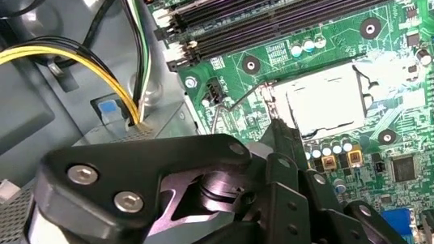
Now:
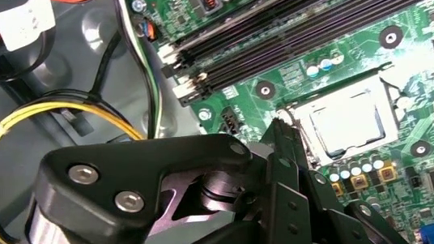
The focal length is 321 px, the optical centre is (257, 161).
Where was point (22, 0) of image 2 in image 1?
out of view
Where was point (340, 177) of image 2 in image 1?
[311, 157]
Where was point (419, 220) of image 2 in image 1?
[379, 205]
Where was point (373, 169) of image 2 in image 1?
[343, 151]
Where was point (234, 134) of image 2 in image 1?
[217, 106]
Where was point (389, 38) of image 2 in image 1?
[368, 29]
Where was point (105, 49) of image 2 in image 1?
[100, 6]
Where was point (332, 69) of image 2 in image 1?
[314, 52]
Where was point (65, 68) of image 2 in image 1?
[56, 21]
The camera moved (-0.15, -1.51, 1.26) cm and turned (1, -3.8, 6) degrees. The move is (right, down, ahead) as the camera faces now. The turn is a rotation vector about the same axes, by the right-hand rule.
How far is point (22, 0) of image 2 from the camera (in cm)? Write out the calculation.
Match in image 1: out of view, so can't triangulate
Depth ≈ 11.4 cm
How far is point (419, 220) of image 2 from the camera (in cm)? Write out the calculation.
Match in image 1: (379, 205)
Lens distortion: small
With the camera's turn undone = (379, 205) rotated by (-1, 3.8, -6) degrees = (409, 198)
Shift in y = 198 − 220 = -22 px
Pixels from centre = 198 − 161 = 37 px
Depth = (focal length × move down − pixels from centre × move ahead) ÷ shift = (321 × (-1.51) − 37 × 1.26) ÷ (-22) = (-484.71 − 46.62) ÷ (-22) = -531.33 ÷ (-22) = 24.2 cm
